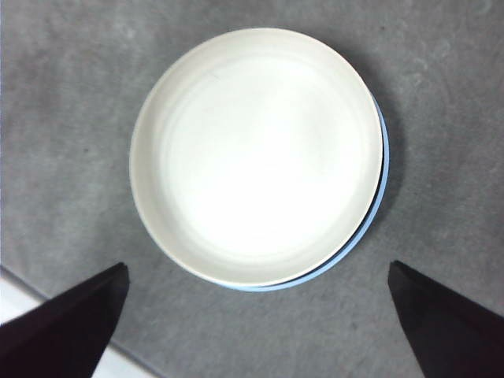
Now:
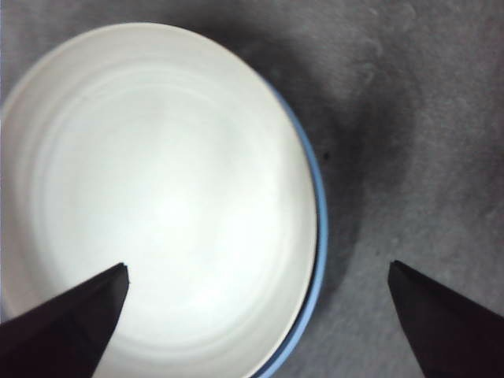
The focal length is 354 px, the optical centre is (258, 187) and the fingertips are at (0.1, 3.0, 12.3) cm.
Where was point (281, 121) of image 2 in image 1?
[370, 108]
